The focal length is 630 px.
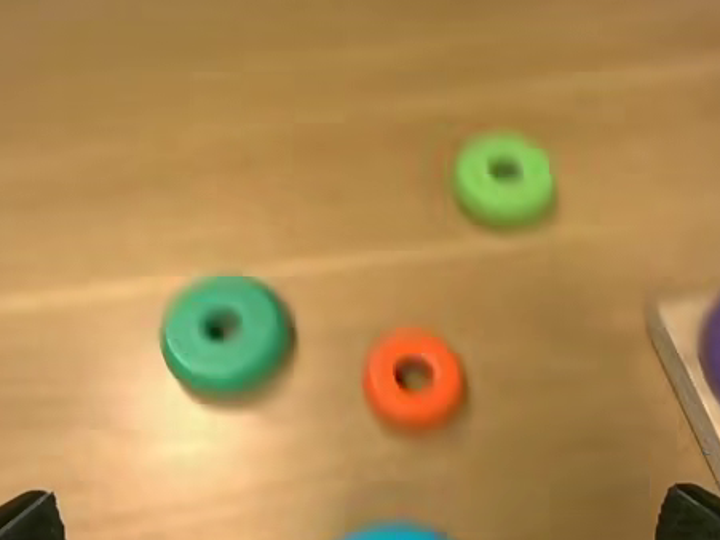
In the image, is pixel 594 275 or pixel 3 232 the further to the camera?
pixel 3 232

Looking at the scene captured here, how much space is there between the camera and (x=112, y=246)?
32.6 centimetres

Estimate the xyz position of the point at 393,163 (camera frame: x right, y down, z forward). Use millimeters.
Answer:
(19, -59, 353)

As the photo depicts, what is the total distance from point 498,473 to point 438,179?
0.529 feet

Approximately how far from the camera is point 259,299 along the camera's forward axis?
28.3cm

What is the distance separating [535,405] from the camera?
27.3cm

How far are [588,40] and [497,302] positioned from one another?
209 millimetres

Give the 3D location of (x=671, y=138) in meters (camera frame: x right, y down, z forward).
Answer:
(0.176, -0.075, 0.358)

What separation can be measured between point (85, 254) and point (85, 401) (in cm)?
8.4

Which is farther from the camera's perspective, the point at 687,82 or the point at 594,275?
the point at 687,82

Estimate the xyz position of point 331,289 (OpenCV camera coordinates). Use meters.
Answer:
(-0.014, 0.010, 0.308)

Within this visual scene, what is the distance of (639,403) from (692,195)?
12.8 centimetres

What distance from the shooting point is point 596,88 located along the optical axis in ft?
1.25

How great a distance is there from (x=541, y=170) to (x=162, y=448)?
22.6 centimetres

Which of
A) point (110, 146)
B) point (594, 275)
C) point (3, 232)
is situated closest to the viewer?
point (594, 275)

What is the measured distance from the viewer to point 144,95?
1.277 feet

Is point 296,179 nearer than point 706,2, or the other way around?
point 296,179

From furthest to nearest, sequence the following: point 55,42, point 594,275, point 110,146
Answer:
point 55,42 > point 110,146 > point 594,275

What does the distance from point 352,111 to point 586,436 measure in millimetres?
224

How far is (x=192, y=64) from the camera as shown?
15.91 inches

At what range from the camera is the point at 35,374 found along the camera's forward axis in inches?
11.27

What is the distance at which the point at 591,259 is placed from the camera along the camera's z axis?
315 millimetres

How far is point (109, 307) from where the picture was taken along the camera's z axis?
306mm
